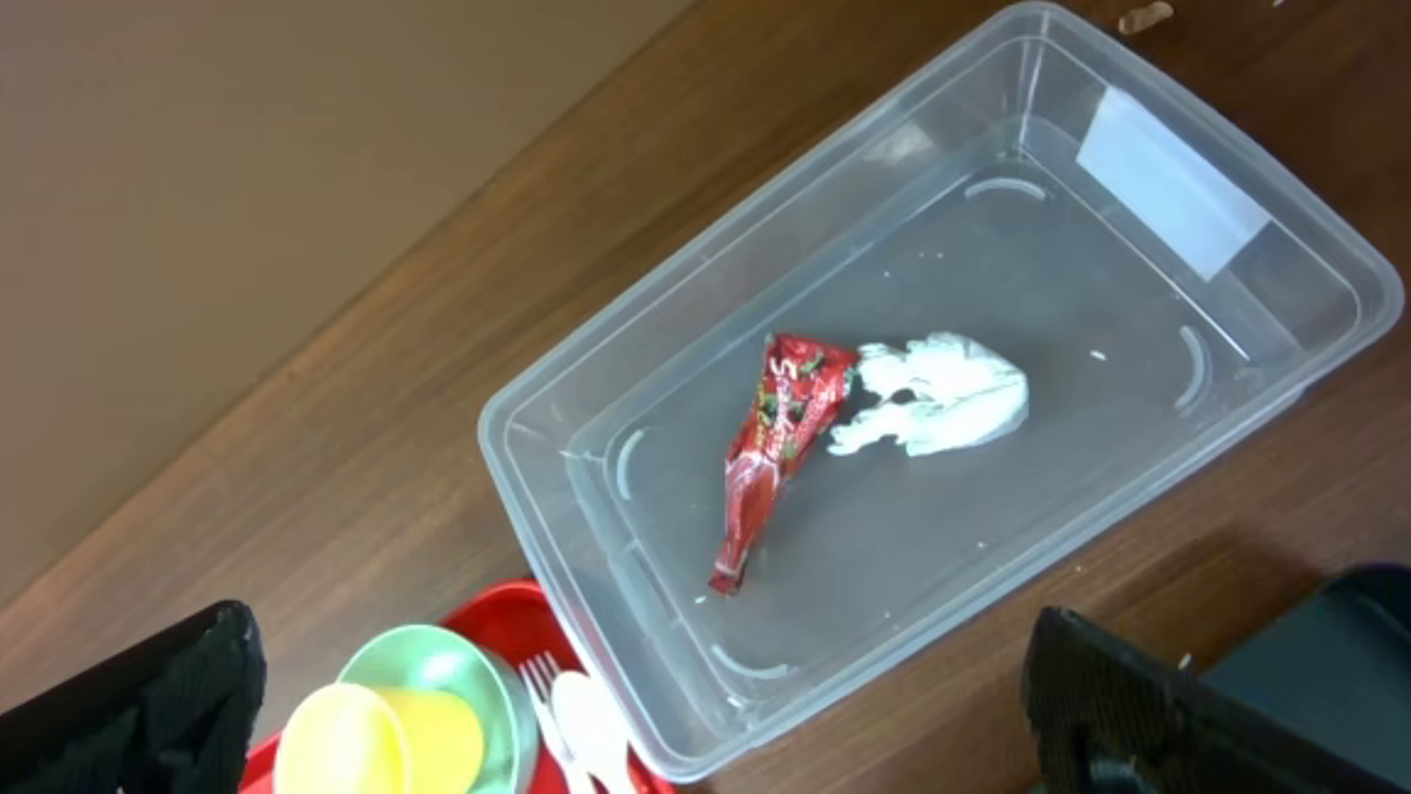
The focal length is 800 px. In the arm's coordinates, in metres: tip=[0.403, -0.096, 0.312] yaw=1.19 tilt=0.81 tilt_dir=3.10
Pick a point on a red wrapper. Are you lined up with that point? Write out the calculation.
Red wrapper: at (809, 366)
Spot straight below the gripper: (864, 624)
Gap right in the picture ≈ -0.015 m
Gap up in the picture ≈ 0.123 m
Picture right, in the arm's axes = (cos(yaw), sin(yaw)) = (cos(1.19), sin(1.19)) = (0.372, 0.928)
Picture up, in the arm's axes = (-sin(yaw), cos(yaw)) = (-0.928, 0.372)
Move = gap right · picture right + gap up · picture up = -0.015 · (0.372, 0.928) + 0.123 · (-0.928, 0.372) = (-0.120, 0.032) m
Goal = tip + move = (0.403, -0.096) + (-0.120, 0.032) = (0.283, -0.064) m
Distance to move = √((-0.120)² + 0.032²) = 0.124 m
Lined up (within 0.02 m)? 0.124 ≥ 0.02, so no
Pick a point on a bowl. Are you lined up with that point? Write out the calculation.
Bowl: at (417, 657)
Spot straight below the gripper: (864, 624)
Gap right in the picture ≈ -0.225 m
Gap up in the picture ≈ -0.019 m
Picture right, in the arm's axes = (cos(yaw), sin(yaw)) = (cos(1.19), sin(1.19)) = (0.372, 0.928)
Picture up, in the arm's axes = (-sin(yaw), cos(yaw)) = (-0.928, 0.372)
Move = gap right · picture right + gap up · picture up = -0.225 · (0.372, 0.928) + (-0.019) · (-0.928, 0.372) = (-0.066, -0.216) m
Goal = tip + move = (0.403, -0.096) + (-0.066, -0.216) = (0.337, -0.312) m
Distance to move = √((-0.066)² + (-0.216)²) = 0.226 m
Lined up (within 0.02 m)? 0.226 ≥ 0.02, so no
